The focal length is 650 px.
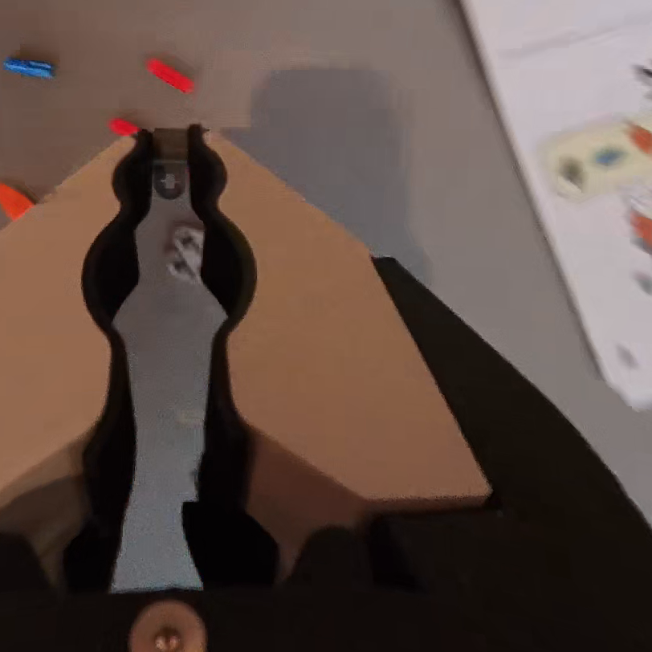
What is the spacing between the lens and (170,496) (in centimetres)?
19.5

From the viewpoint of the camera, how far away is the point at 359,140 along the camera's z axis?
0.649ft

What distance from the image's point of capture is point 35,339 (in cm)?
7.9

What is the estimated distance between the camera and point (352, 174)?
198 millimetres

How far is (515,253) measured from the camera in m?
0.201

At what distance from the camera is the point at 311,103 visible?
19.6cm

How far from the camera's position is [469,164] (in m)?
0.200

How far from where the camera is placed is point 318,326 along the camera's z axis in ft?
0.288

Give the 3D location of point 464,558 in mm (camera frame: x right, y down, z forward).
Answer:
(11, 20, 69)

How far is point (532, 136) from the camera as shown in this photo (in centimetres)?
19.9
